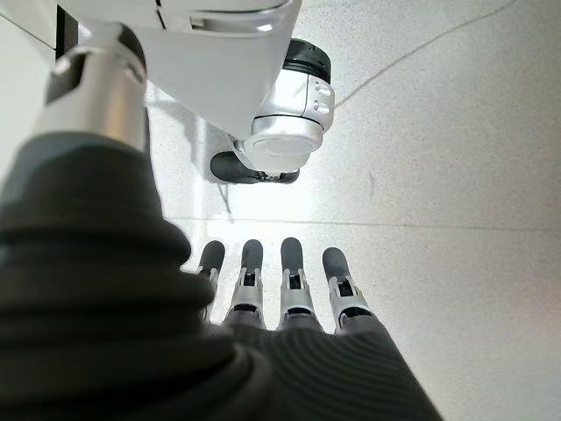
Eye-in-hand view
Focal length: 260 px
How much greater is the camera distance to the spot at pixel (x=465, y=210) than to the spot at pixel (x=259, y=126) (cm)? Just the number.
26
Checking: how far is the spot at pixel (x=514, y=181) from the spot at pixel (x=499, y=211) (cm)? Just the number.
6
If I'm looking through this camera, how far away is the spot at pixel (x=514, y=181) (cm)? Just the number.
46
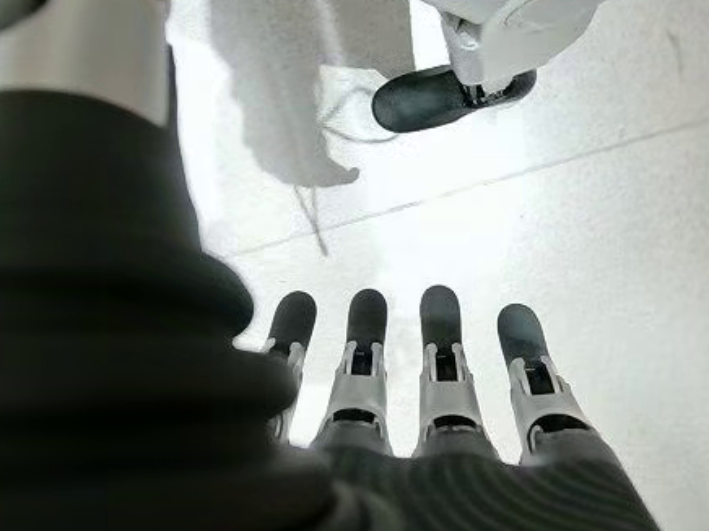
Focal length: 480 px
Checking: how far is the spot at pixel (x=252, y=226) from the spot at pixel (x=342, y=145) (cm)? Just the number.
13
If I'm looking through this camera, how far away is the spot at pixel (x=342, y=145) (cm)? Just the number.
49
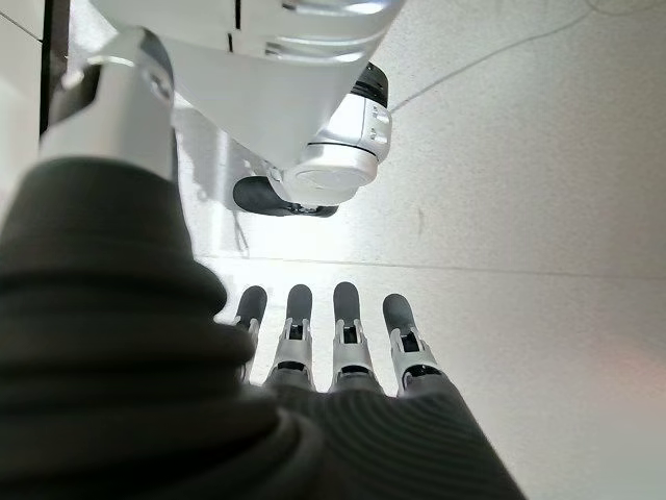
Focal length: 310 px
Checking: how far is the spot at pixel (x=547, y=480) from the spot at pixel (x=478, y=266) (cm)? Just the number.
44
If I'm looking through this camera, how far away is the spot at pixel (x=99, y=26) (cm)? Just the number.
42
